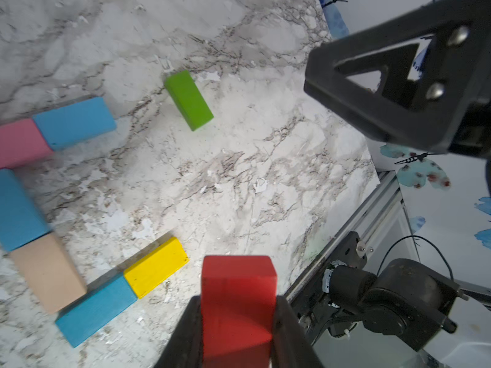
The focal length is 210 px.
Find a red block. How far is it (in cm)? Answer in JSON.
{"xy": [240, 279], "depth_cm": 7.5}
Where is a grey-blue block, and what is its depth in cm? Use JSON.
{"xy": [84, 317], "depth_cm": 18.9}
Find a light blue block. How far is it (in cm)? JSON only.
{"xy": [68, 125], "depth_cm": 18.9}
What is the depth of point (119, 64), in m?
0.23
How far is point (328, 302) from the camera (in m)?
0.34
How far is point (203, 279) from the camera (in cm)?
7.5
